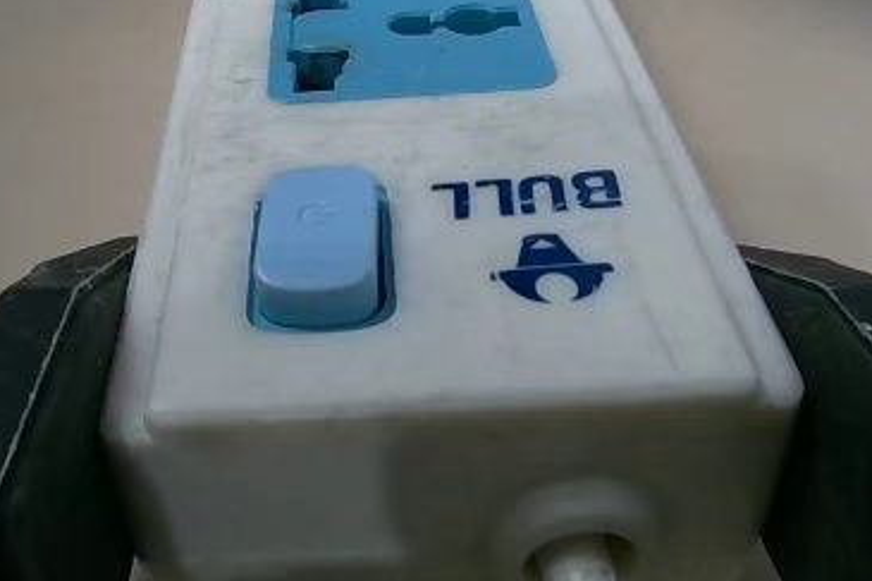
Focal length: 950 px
Q1. Give your best guess for how wide the switch near (318, 249) is.
A1. About 1.0 centimetres across.

